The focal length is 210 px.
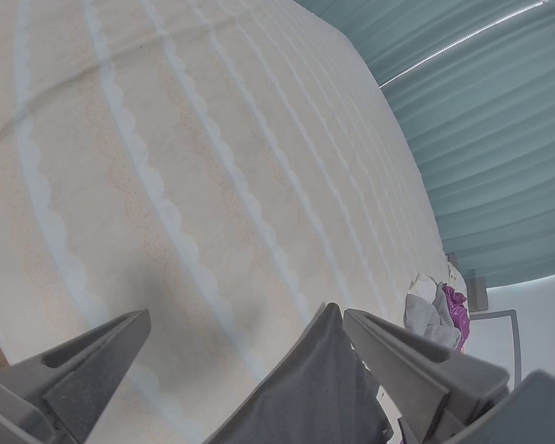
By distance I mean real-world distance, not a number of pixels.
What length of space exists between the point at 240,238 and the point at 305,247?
8.6 cm

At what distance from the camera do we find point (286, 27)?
392 mm

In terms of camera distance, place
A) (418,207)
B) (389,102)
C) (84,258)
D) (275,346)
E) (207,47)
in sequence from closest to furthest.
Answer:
(84,258), (275,346), (207,47), (418,207), (389,102)

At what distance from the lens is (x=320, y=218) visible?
272 millimetres

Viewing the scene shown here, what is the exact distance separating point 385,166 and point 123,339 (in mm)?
631

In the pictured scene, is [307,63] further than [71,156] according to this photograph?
Yes

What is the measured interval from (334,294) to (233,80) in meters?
0.29

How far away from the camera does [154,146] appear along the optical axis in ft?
0.47

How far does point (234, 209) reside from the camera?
0.610ft

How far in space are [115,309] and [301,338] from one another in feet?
0.58

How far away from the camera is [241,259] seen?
180 mm

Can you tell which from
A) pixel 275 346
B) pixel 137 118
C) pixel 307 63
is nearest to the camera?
pixel 137 118

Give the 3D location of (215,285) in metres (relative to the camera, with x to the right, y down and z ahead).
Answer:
(-0.048, 0.050, 0.157)

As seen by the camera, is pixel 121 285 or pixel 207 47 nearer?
pixel 121 285

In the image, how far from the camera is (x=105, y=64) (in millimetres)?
119

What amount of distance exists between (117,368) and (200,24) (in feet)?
1.18

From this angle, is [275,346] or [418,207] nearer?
[275,346]

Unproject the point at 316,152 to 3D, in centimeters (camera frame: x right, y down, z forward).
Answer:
(6.0, -10.2, 30.5)

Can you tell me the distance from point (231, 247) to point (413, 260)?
1.887 ft

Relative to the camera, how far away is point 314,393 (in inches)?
7.41

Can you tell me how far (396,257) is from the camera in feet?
1.46

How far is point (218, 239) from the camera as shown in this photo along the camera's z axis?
0.17 m

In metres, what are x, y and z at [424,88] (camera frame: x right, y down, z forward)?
(0.955, -0.814, 1.059)
